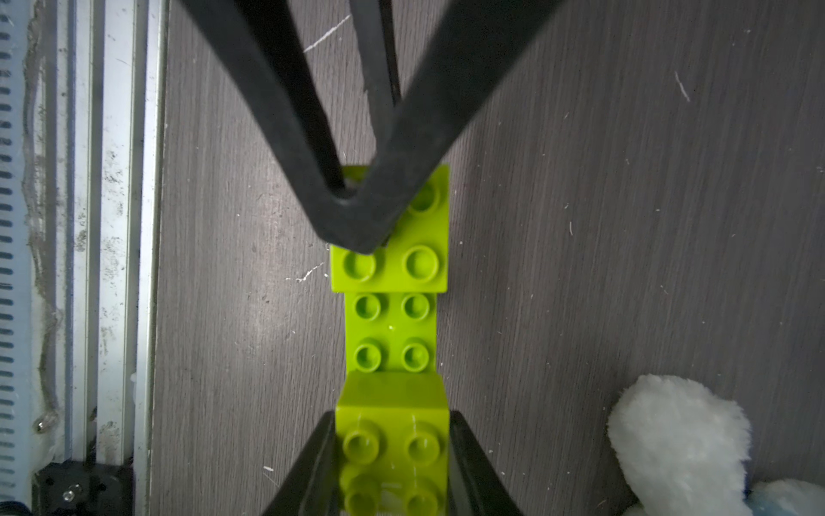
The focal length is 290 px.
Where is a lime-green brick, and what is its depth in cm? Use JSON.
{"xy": [391, 321], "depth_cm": 9.5}
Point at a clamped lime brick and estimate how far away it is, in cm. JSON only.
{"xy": [405, 265], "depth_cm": 7.6}
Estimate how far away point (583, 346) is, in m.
0.230
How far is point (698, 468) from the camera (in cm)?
16.9
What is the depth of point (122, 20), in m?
0.206
